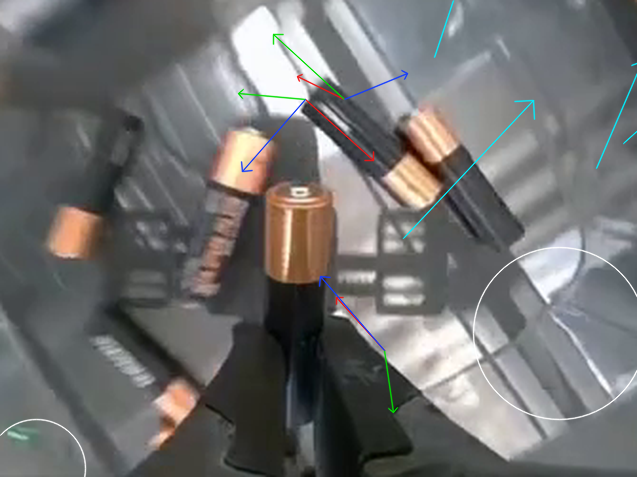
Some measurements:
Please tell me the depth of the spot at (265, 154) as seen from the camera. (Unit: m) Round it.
The picture puts the spot at (265, 154) at a depth of 0.17 m.
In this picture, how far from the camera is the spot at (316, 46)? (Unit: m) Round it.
From where the picture was taken, the spot at (316, 46) is about 0.18 m away.
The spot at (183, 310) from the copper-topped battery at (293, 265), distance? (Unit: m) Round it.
Measured point to point, the spot at (183, 310) and the copper-topped battery at (293, 265) are 0.09 m apart.
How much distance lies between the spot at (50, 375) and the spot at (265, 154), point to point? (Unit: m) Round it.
A straight line from the spot at (50, 375) to the spot at (265, 154) would be 0.09 m long.
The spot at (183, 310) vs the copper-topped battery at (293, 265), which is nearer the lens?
Between the spot at (183, 310) and the copper-topped battery at (293, 265), the one that comes first in depth is the copper-topped battery at (293, 265).
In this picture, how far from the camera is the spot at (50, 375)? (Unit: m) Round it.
The z-distance from the camera to the spot at (50, 375) is 0.18 m.
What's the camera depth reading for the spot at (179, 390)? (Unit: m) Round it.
The camera depth at the spot at (179, 390) is 0.18 m.
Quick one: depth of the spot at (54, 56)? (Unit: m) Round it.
From the viewpoint of this photo, the spot at (54, 56) is 0.17 m away.
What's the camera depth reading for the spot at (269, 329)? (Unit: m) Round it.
The camera sees the spot at (269, 329) at a depth of 0.10 m.
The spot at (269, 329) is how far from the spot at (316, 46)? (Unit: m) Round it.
Measured in 3D, the distance from the spot at (316, 46) to the spot at (269, 329) is 0.10 m.
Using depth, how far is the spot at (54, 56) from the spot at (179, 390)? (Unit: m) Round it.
The distance of the spot at (54, 56) from the spot at (179, 390) is about 0.10 m.
